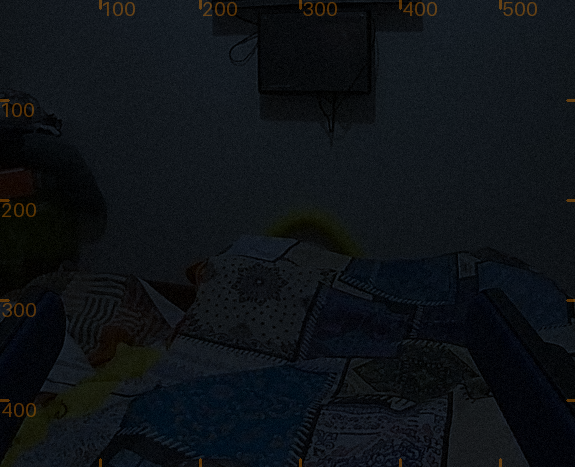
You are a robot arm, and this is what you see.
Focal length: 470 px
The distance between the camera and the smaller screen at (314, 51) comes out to 1.51 meters.
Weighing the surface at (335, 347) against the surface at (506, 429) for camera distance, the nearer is the surface at (506, 429).
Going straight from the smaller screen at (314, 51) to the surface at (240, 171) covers 0.53 meters.
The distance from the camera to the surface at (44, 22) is 1.76 meters.
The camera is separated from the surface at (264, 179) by 1.76 meters.
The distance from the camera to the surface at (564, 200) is 1.55 meters.
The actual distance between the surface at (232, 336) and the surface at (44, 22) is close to 1.73 meters.
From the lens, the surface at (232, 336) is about 0.85 meters away.
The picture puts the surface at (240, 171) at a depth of 1.77 meters.
